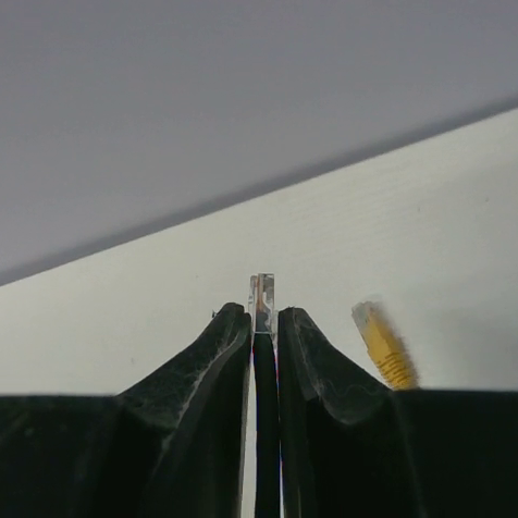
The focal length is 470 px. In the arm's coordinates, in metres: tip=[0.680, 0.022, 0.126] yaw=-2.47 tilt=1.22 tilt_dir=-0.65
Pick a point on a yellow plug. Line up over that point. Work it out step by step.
Yellow plug: at (386, 352)
Spot straight below the gripper: (384, 338)
Gap right in the image: about 0.001 m
Gap up in the image: about -0.006 m
Image right, in the arm's axes = (cos(yaw), sin(yaw)) = (cos(-2.47), sin(-2.47)) = (-0.783, -0.622)
Image up, in the arm's axes = (-sin(yaw), cos(yaw)) = (0.622, -0.783)
Move = gap right * image right + gap up * image up = 0.001 * (-0.783, -0.622) + (-0.006) * (0.622, -0.783) = (-0.005, 0.004) m
Target = tip + move = (0.680, 0.022) + (-0.005, 0.004) = (0.675, 0.026) m
Length of the move = sqrt((-0.005)^2 + 0.004^2) = 0.006 m
Lined up already (within 0.02 m)? 0.006 < 0.02, so yes
